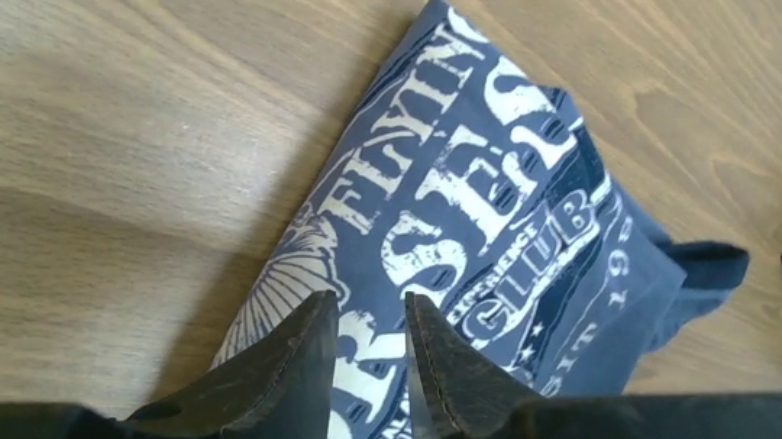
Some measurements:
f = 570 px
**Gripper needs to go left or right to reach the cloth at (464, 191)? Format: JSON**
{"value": "right"}

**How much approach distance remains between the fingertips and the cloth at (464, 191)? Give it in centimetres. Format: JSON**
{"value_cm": 5.6}

